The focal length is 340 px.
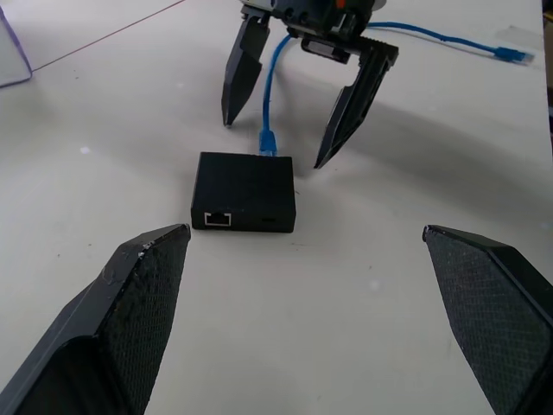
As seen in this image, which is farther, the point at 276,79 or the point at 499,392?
the point at 276,79

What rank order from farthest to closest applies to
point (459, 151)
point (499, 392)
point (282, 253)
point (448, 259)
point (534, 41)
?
point (534, 41), point (459, 151), point (282, 253), point (448, 259), point (499, 392)

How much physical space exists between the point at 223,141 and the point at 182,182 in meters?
0.044

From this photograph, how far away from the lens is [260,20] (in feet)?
0.717

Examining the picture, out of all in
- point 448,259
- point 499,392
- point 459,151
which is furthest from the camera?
point 459,151

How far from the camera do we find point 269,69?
0.285 metres

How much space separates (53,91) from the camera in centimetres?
24.4

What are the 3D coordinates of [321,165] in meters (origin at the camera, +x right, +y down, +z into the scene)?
(0.028, -0.026, 0.208)

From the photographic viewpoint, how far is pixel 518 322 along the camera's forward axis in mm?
63

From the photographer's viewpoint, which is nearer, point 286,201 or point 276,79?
point 286,201

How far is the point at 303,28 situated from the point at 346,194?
99 millimetres

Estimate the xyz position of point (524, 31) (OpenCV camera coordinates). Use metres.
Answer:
(0.289, -0.206, 0.393)

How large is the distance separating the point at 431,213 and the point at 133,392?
0.189m

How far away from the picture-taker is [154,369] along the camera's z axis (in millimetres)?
74

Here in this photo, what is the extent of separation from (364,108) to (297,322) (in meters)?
0.121

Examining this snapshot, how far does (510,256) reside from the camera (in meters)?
0.071

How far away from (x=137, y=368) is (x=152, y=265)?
0.021 metres

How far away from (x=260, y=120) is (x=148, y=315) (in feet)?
0.631

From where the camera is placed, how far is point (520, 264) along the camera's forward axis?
0.069m

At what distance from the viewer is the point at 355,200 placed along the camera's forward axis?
8.12 inches

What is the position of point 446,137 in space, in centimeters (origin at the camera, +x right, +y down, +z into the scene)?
(12.8, -5.4, 25.6)

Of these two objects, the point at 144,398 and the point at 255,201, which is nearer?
the point at 144,398

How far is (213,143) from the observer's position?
22.4 cm
